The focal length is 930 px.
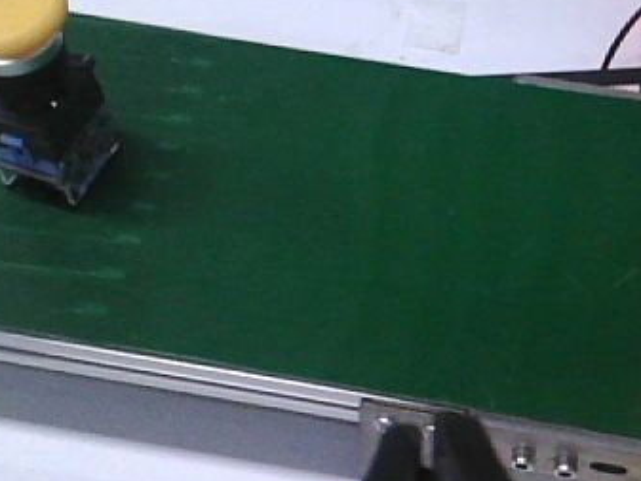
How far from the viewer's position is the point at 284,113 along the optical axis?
1.221 ft

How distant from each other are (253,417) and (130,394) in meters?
0.050

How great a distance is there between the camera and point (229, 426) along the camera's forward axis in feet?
1.216

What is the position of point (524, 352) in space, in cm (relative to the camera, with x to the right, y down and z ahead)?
(6.7, 3.7, 30.3)

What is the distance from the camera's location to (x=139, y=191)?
1.156ft

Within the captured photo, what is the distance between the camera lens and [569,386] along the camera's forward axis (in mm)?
294

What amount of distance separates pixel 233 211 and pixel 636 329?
14.9cm

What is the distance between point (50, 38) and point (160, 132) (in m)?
0.072

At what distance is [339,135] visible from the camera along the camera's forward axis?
0.364 metres

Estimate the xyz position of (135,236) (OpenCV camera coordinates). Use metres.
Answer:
(-0.064, -0.001, 0.340)

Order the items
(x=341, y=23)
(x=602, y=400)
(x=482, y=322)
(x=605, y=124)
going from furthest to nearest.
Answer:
(x=341, y=23) → (x=605, y=124) → (x=482, y=322) → (x=602, y=400)

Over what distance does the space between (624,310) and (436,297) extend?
65 millimetres

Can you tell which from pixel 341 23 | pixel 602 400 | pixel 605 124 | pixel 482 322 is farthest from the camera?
pixel 341 23

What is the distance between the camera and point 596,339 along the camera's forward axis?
0.304 m

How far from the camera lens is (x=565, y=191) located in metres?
0.342

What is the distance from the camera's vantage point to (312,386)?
303mm

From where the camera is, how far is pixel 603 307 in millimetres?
311

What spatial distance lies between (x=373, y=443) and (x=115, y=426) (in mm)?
113

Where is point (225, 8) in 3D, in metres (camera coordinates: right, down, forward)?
(-0.051, -0.126, 0.519)

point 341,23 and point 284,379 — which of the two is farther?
point 341,23

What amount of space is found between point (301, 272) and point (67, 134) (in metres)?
0.091

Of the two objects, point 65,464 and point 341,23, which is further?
point 341,23

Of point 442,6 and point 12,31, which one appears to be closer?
point 12,31
